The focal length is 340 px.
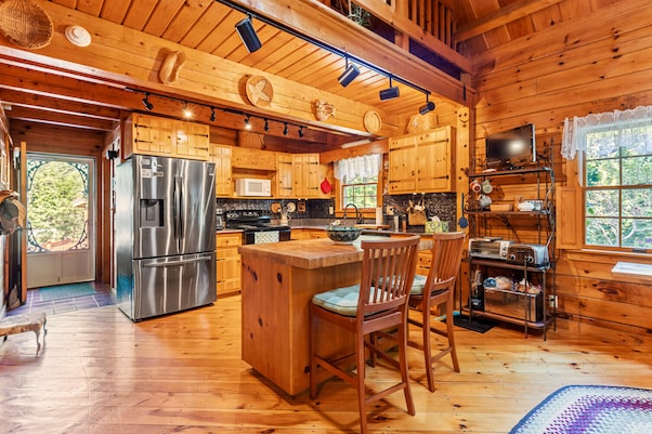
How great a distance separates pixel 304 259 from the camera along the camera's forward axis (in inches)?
72.3

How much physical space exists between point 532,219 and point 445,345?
5.68 ft

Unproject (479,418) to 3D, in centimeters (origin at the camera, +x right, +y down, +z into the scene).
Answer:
(89, 116, 195)

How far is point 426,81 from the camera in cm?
347

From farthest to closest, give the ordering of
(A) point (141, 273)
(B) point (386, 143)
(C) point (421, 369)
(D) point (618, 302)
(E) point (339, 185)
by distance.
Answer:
(E) point (339, 185), (B) point (386, 143), (A) point (141, 273), (D) point (618, 302), (C) point (421, 369)

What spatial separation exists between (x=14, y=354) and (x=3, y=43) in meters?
2.45

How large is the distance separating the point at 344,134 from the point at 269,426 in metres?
4.66

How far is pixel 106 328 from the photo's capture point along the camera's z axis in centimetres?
354

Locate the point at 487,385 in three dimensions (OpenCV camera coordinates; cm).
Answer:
(111, 115, 230)

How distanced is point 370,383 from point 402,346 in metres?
0.54

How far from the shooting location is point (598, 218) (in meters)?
3.27

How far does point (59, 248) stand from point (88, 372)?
409 centimetres

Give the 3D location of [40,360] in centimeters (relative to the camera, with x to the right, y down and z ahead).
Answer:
(-231, 116, 276)

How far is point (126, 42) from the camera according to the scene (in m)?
2.50

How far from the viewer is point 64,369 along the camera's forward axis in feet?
8.56

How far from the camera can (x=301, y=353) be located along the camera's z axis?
2.13 metres

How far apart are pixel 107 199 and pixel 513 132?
6.01m

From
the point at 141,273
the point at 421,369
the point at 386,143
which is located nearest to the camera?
the point at 421,369

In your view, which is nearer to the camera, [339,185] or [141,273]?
[141,273]

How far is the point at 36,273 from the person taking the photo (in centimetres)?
538

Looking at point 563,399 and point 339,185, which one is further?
point 339,185

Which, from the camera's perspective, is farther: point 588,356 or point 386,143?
point 386,143

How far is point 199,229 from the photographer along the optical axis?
13.9 feet
